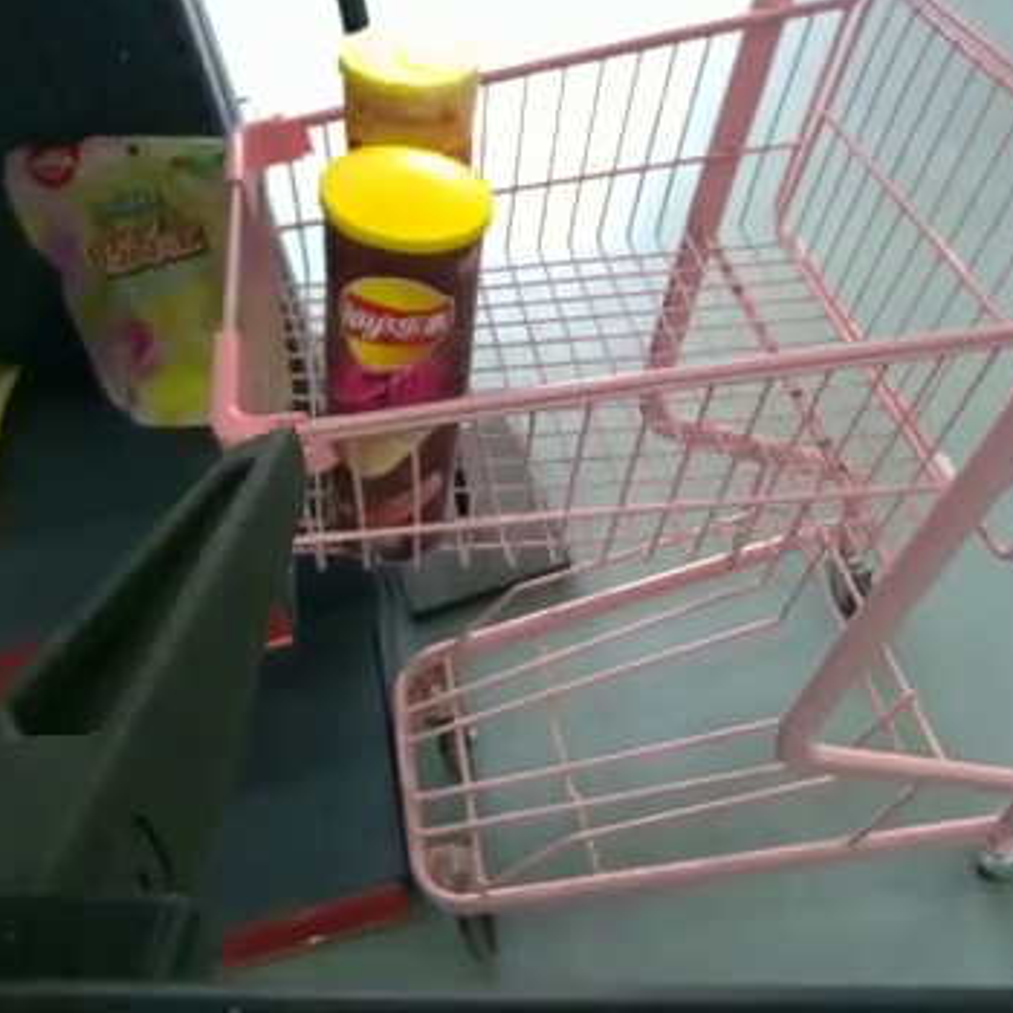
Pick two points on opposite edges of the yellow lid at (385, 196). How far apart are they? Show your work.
Real span ≈ 6.4 cm
Endpoints: (323, 186), (489, 214)
Span in pixels = √((489 - 323)² + (214 - 186)²) = 168 px
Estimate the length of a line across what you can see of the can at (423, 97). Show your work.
Real span ≈ 6.3 cm
Endpoints: (344, 87), (476, 104)
Span in pixels = √((476 - 344)² + (104 - 87)²) = 133 px
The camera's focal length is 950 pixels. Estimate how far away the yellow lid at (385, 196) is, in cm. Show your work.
Distance = focal length · real span / span in pixels = 950 · 6.4 / 168 = 36.2 cm
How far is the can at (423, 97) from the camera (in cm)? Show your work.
Distance = focal length · real span / span in pixels = 950 · 6.3 / 133 = 45.0 cm
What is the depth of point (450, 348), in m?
0.404
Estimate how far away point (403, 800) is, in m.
0.944
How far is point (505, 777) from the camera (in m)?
1.089
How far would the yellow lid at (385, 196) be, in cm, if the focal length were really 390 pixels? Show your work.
Distance = focal length · real span / span in pixels = 390 · 6.4 / 168 = 14.9 cm
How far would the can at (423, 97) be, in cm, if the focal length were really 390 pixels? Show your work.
Distance = focal length · real span / span in pixels = 390 · 6.3 / 133 = 18.5 cm
